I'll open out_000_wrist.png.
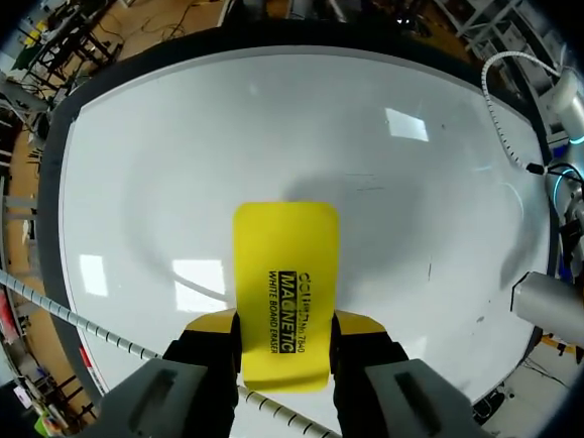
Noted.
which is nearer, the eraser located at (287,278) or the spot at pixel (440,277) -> the eraser located at (287,278)
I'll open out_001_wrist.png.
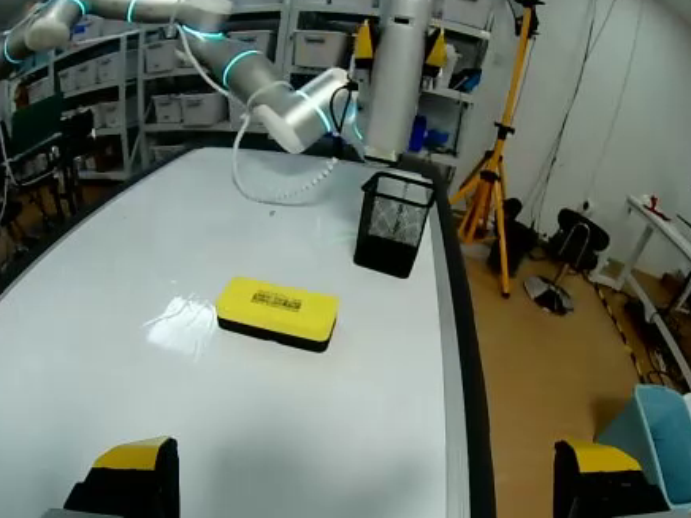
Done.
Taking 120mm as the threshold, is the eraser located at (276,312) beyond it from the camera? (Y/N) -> Y
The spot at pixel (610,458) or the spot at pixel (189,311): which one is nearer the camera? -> the spot at pixel (610,458)
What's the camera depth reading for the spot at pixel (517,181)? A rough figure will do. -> 2387mm
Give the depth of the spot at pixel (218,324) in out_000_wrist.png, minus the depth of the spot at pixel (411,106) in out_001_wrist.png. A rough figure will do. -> -235mm
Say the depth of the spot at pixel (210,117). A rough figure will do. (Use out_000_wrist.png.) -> 170mm
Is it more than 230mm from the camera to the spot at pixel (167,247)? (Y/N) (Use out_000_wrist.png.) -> N
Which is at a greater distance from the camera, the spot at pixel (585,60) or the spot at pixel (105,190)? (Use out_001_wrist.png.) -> the spot at pixel (105,190)
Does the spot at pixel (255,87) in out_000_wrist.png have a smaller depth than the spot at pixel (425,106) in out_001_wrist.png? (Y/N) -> Y
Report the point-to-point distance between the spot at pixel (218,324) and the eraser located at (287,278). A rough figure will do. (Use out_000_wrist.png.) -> 38mm
